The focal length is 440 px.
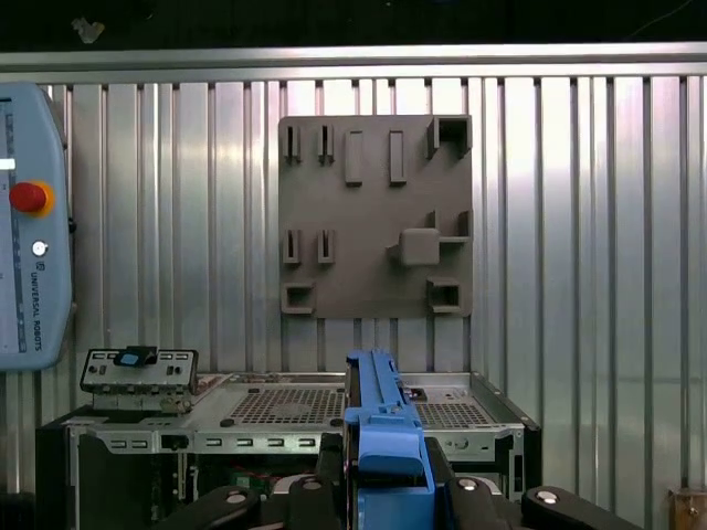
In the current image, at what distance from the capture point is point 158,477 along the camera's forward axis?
1.514 ft

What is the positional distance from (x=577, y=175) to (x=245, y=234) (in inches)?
14.48

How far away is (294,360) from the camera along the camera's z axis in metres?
0.477

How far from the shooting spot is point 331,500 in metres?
0.098

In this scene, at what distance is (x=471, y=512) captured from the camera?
9.4 cm

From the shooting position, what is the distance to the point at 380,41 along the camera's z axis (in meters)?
1.279

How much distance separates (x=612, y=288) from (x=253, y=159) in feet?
1.369

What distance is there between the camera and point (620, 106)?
473 millimetres

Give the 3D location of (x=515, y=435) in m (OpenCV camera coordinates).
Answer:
(0.115, 0.118, 0.309)

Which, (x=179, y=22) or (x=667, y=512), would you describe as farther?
(x=179, y=22)

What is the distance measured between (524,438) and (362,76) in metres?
0.385

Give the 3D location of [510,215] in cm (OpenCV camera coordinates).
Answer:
(17.1, -5.9, 47.5)

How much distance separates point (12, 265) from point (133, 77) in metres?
0.235

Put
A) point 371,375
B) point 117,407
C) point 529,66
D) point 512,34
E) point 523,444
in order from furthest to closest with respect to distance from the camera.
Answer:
point 512,34
point 529,66
point 117,407
point 523,444
point 371,375

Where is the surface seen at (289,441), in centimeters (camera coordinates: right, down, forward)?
(-4.5, 12.0, 30.5)

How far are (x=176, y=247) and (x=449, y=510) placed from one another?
44.2 centimetres

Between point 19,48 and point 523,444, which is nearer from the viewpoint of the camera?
point 523,444

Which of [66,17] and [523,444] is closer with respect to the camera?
[523,444]

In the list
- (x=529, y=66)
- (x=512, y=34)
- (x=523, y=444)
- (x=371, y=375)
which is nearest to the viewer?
(x=371, y=375)

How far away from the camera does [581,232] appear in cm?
47.4

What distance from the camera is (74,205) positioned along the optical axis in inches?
18.81

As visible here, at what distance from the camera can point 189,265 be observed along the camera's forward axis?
477 mm

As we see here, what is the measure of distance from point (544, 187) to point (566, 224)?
4.8 centimetres
